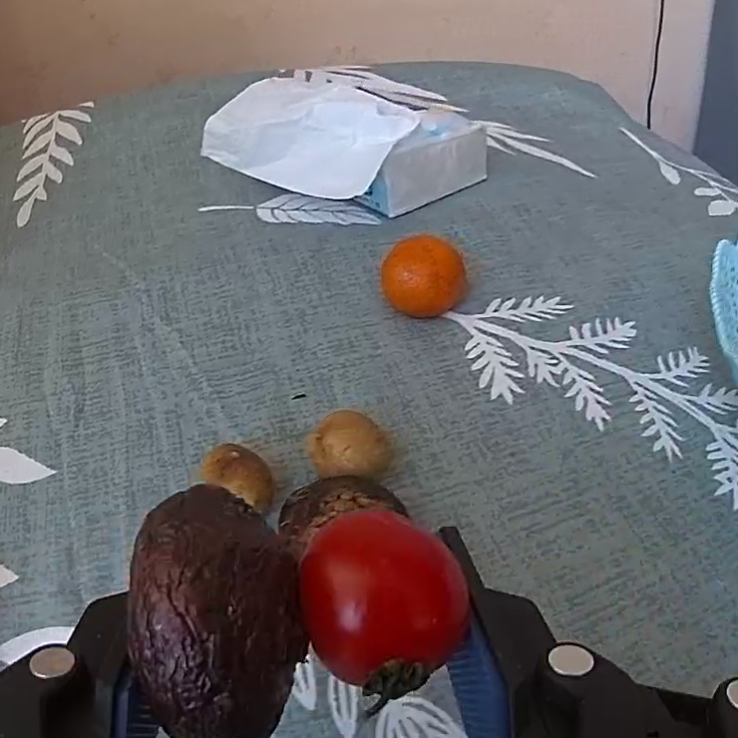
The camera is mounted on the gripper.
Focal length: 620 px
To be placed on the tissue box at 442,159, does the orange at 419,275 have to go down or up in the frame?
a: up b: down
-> a
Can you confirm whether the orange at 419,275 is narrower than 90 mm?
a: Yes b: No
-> a
